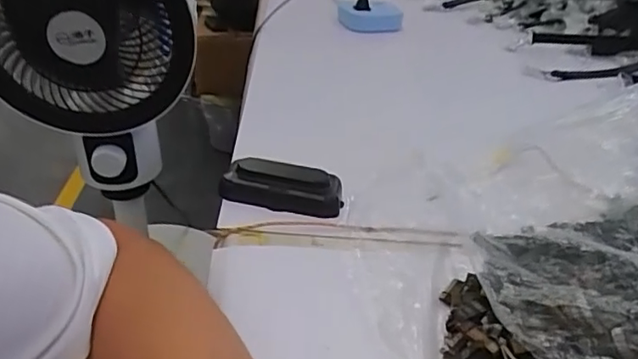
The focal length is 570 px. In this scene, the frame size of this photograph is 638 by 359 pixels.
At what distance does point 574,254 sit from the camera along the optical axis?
0.376 m

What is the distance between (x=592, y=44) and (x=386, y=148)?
567 millimetres

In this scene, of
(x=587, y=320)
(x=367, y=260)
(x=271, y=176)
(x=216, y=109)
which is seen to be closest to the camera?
(x=587, y=320)

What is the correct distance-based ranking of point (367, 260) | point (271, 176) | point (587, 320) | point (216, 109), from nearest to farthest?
1. point (587, 320)
2. point (367, 260)
3. point (271, 176)
4. point (216, 109)

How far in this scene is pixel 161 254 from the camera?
0.357 meters

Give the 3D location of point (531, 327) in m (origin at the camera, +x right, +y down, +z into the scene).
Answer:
(0.126, 0.088, 0.347)

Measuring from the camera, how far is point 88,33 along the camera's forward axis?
0.519 m

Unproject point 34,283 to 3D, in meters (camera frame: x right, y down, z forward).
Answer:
(-0.137, 0.050, 0.267)

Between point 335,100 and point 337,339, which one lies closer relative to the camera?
point 337,339

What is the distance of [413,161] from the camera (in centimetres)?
139.9

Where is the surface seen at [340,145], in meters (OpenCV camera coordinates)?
(0.052, -0.083, 1.415)

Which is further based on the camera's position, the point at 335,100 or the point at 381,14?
the point at 335,100

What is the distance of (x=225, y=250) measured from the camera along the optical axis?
0.450m

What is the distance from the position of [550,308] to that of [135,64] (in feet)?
1.379

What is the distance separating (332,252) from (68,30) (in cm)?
31.7

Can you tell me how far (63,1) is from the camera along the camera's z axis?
0.475 metres

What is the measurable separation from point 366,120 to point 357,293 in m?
0.924

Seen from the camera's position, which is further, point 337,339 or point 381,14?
point 381,14

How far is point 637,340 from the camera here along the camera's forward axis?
310mm

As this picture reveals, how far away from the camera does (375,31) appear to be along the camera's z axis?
0.981m

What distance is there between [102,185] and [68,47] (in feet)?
0.567

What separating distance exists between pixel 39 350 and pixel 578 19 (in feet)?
2.976

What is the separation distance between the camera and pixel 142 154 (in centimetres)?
67.3
